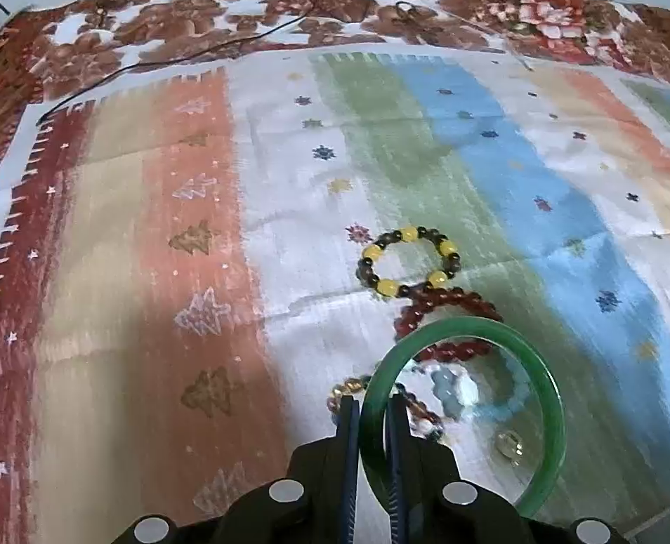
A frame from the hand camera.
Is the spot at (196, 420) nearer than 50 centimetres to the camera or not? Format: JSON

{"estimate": true}

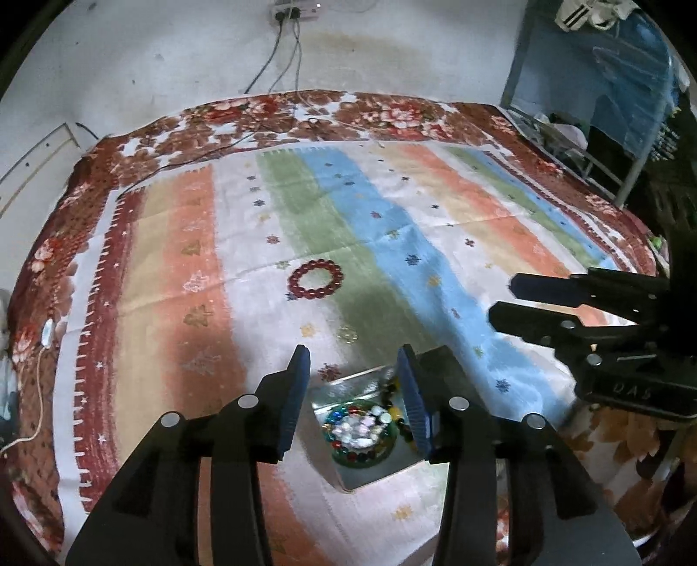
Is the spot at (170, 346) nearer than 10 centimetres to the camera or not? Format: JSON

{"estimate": false}

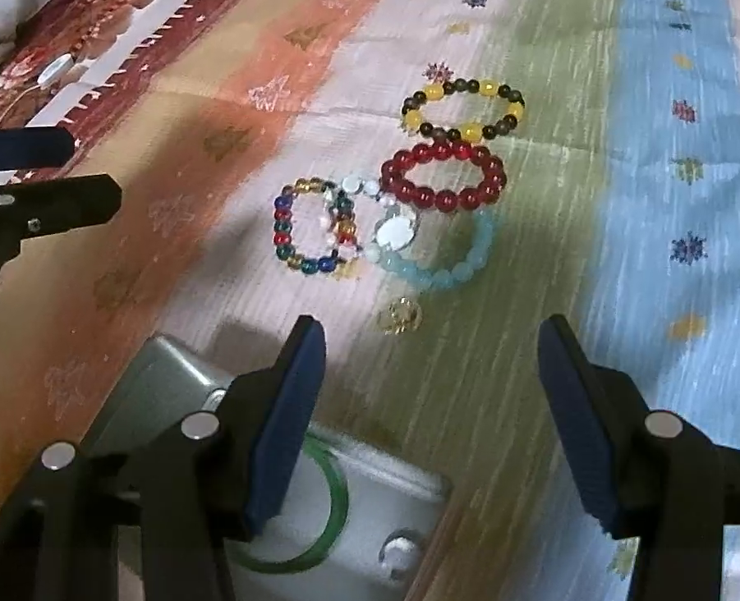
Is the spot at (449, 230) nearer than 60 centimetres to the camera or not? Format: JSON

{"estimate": true}

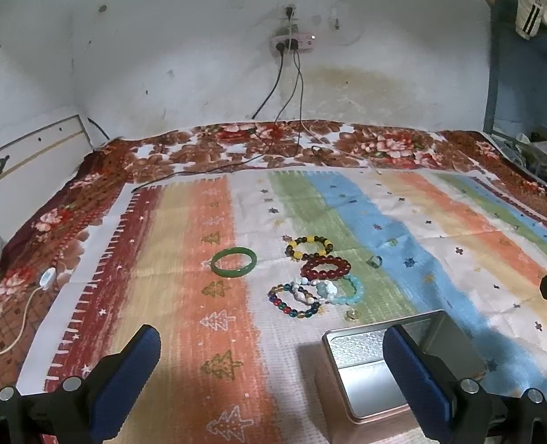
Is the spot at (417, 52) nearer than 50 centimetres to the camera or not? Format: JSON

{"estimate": false}

